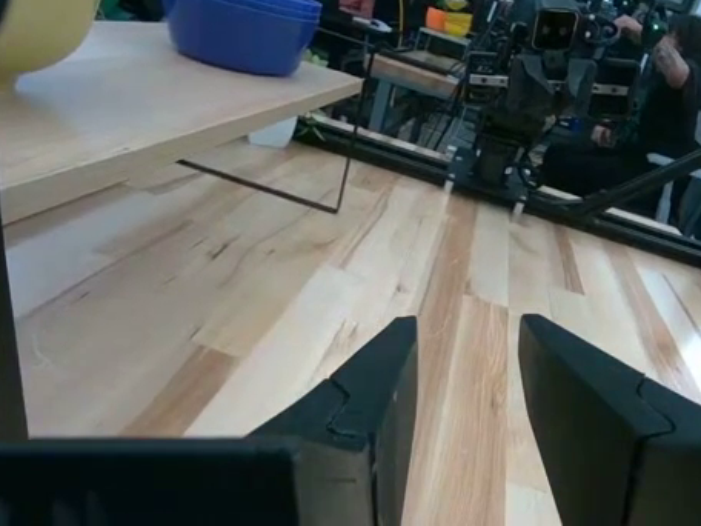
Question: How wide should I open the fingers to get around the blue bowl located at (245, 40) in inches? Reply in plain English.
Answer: The blue bowl located at (245, 40) measures 1.8 inches across.

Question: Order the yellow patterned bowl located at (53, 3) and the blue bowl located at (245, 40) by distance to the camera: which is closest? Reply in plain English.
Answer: Between the yellow patterned bowl located at (53, 3) and the blue bowl located at (245, 40), the one more in the foreground is the yellow patterned bowl.

